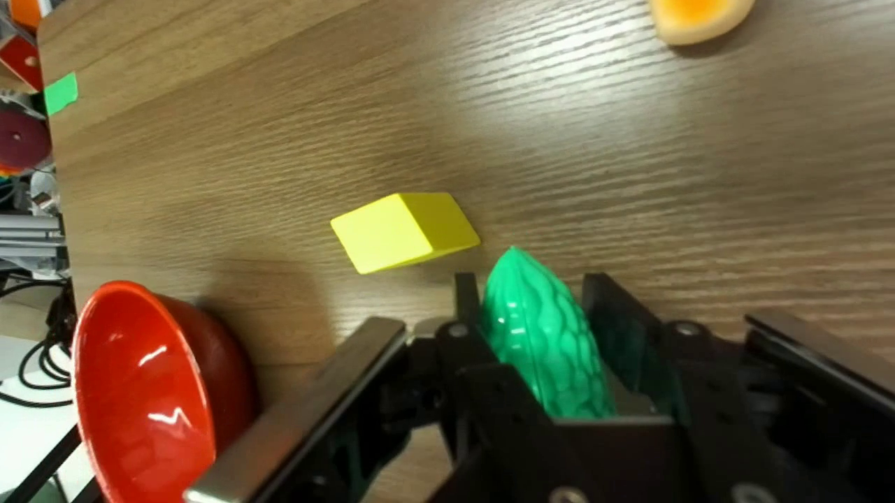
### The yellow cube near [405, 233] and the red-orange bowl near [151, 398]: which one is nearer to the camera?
The yellow cube.

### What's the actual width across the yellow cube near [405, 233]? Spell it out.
Twenty-nine millimetres.

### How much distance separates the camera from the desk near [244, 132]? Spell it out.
Three hundred eleven millimetres.

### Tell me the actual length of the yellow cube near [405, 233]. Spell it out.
Fifty-six millimetres.

